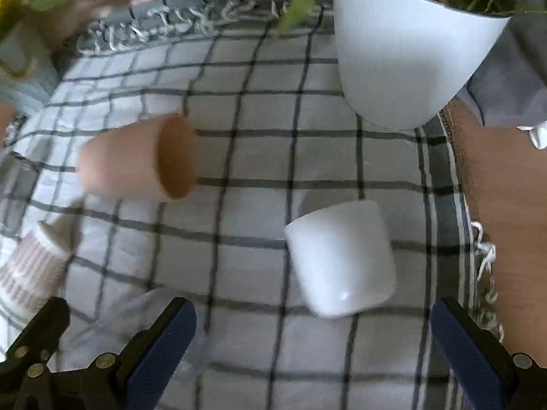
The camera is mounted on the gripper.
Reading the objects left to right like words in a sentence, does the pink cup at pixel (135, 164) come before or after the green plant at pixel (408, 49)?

before

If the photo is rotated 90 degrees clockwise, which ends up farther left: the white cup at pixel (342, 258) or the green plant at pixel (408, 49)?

the white cup

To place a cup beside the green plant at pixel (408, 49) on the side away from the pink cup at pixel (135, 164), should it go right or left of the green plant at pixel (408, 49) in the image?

right

